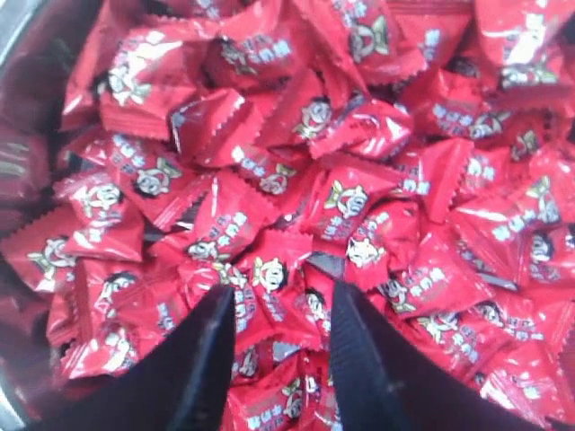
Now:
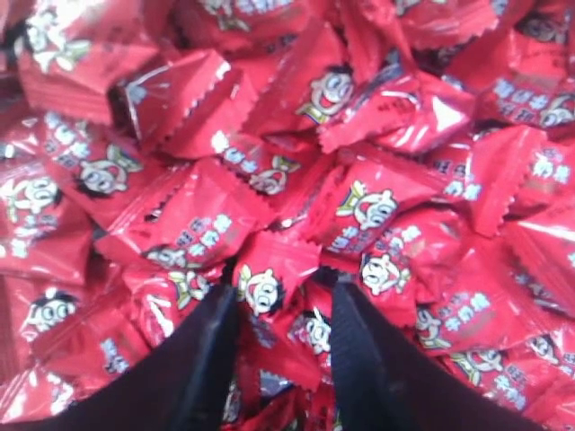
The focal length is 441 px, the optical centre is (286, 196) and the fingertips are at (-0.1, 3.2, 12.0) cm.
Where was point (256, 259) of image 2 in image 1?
[265, 251]
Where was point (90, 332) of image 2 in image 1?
[151, 295]
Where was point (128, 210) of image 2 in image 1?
[169, 208]
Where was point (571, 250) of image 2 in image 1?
[493, 227]
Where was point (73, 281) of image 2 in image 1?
[134, 259]
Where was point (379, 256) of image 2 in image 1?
[361, 240]
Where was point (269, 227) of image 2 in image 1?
[275, 223]
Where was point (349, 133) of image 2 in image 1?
[330, 144]
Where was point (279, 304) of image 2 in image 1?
[285, 282]
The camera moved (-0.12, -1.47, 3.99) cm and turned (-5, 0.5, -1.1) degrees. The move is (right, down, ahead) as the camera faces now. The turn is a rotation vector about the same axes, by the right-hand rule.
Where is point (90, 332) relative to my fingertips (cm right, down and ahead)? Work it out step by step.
In image 1: (151, 295)
Lens distortion: small
With the camera's turn undone = (151, 295) rotated by (5, -0.5, 1.1) degrees = (147, 253)
Shift in y = 253 - 332 = -79 px
Pixels from centre = 253 - 196 = 57 px
Depth = (focal length * move down - pixels from centre * move ahead) / shift = (441 * (-1.47) - 57 * 3.99) / (-79) = (-648.27 - 227.43) / (-79) = -875.7 / (-79) = 11.1 cm
Right of the camera = (x - centre x) * depth / focal length = (90 - 286) * 11.1 / 441 = -4.9 cm
Down from the camera = (y - centre y) * depth / focal length = (332 - 196) * 11.1 / 441 = 3.4 cm
Offset = (right, down, depth) - fingertips = (-4.9, 3.4, 11.1) - (-0.1, 3.2, 12.0) = (-4.8, 0.2, -0.9) cm
Between the fingers? maybe
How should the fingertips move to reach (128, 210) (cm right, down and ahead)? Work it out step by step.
In image 1: (169, 208)
Lens distortion: small
With the camera's turn undone = (169, 208) rotated by (5, -0.5, 1.1) degrees = (165, 167)
Shift in y = 167 - 210 = -43 px
Pixels from centre = 167 - 196 = -29 px
Depth = (focal length * move down - pixels from centre * move ahead) / shift = (441 * (-1.47) - (-29) * 3.99) / (-43) = (-648.27 - (-115.71)) / (-43) = -532.56 / (-43) = 12.4 cm
Right of the camera = (x - centre x) * depth / focal length = (128 - 286) * 12.4 / 441 = -4.4 cm
Down from the camera = (y - centre y) * depth / focal length = (210 - 196) * 12.4 / 441 = 0.4 cm
Offset = (right, down, depth) - fingertips = (-4.4, 0.4, 12.4) - (-0.1, 3.2, 12.0) = (-4.3, -2.8, 0.4) cm
Between the fingers? no
